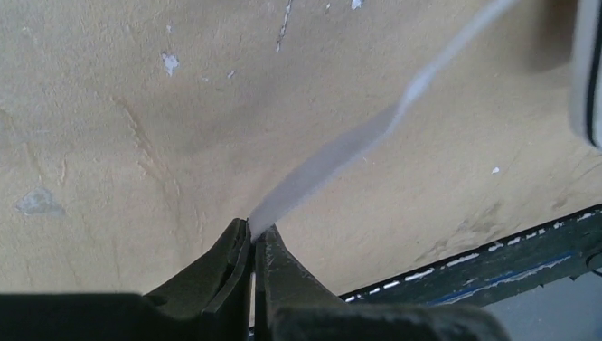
- please estimate depth for the spot at pixel (469, 19)
Answer in cm.
- 16.4 cm.
- Give the 3D distance separating the spot at pixel (508, 303) and the spot at pixel (548, 248). Answer in cm.
- 9.7 cm.
- depth from camera for the spot at pixel (573, 14)
Answer in cm.
- 18.2 cm.
- The spot at pixel (508, 303): more than 70 cm from the lens or not? (Y/N)
- N.
- Check if the spot at pixel (552, 220) is closer to camera than the spot at pixel (61, 61). (Y/N)
- N.
- Checking: how far is the spot at pixel (548, 248) from my camera right now? Answer in cm.
- 36.6 cm.
- what depth is the spot at pixel (116, 37) at
Answer in cm.
- 12.1 cm.
